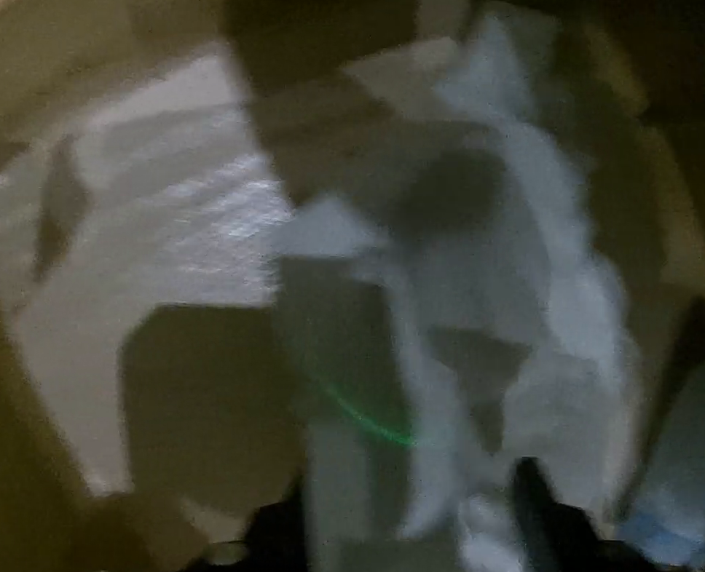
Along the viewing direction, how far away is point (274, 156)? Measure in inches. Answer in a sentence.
Along the camera's viewing axis, point (274, 156) is 5.2 in out.
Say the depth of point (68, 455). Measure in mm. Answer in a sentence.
Measured from the camera, point (68, 455) is 117 mm away.
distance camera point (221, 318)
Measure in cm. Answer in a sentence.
The distance between the lens and point (221, 318) is 12.8 cm.
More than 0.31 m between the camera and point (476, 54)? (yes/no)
no
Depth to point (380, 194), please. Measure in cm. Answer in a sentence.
Point (380, 194) has a depth from the camera of 13.6 cm.
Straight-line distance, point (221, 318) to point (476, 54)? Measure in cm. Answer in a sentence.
Taking depth into account, point (221, 318) and point (476, 54) are 12.3 cm apart.
